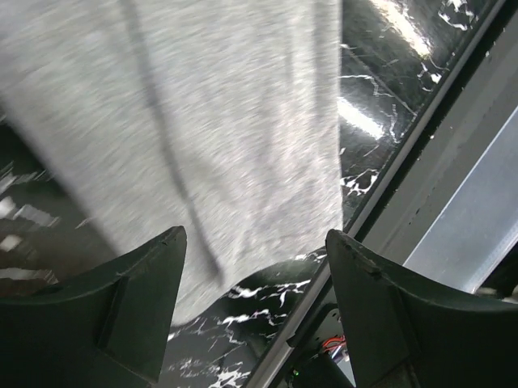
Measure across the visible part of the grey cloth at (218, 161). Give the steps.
True size ≈ 19.1 cm
Edge pixels: (44, 161), (338, 161)
Apparent size = 338 − 44 = 294 px
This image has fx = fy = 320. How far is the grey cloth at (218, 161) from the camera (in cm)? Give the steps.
Depth = focal length × true size / apparent size = 320 × 19.1 / 294 = 20.8 cm
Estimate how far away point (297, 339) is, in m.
0.391
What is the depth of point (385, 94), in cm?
25.0
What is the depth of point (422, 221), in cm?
38.8
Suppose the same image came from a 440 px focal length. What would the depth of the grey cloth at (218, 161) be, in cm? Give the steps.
Depth = focal length × true size / apparent size = 440 × 19.1 / 294 = 28.6 cm
